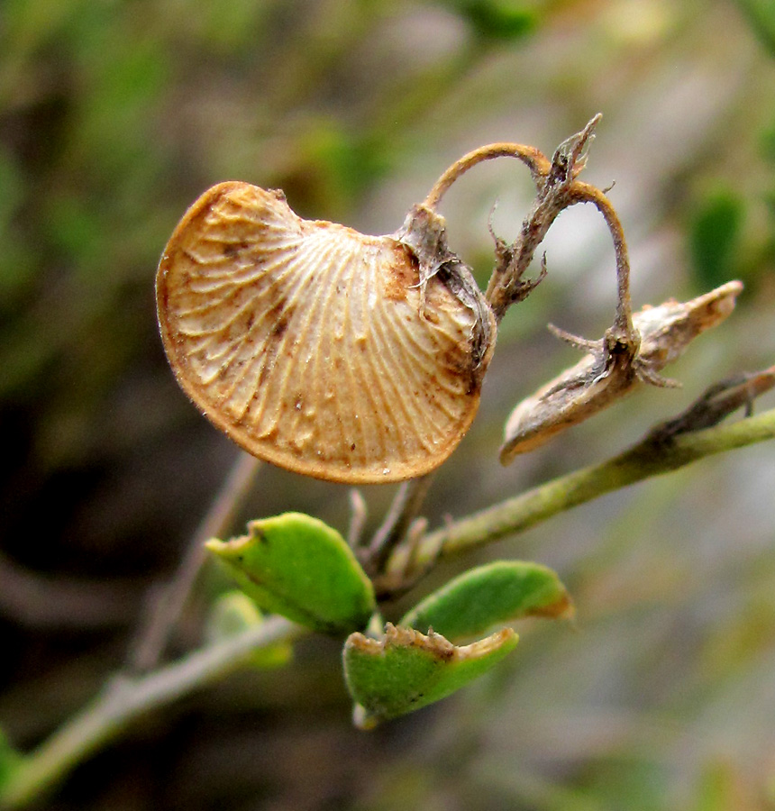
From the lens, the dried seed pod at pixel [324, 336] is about 0.048 metres away.
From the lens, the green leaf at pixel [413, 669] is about 0.048 metres away.
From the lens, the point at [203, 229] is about 0.050 metres away.
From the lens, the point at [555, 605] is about 0.055 metres away.
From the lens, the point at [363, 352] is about 0.048 metres away.
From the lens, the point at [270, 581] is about 0.051 metres away.
